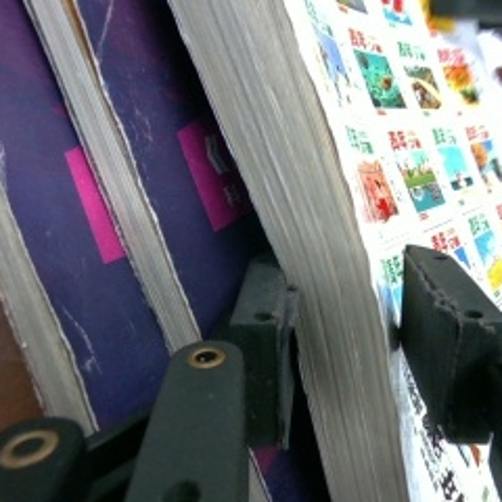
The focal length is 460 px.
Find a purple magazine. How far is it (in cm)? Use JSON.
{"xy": [113, 333], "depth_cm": 8.6}
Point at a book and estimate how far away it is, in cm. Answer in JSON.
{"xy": [388, 143], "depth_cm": 13.4}
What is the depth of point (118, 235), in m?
0.092
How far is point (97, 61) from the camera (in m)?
0.089
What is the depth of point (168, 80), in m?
0.095
